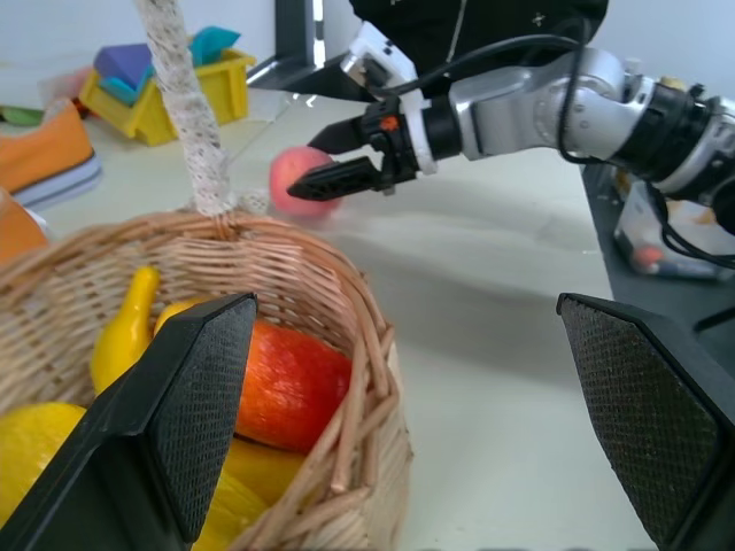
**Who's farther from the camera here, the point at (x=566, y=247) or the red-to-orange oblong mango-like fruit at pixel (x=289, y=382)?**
point at (x=566, y=247)

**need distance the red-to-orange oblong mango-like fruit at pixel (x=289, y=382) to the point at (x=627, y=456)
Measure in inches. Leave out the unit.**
5.8

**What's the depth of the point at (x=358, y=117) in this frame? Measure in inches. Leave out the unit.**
14.5

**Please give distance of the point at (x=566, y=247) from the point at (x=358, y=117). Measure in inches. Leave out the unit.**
8.5

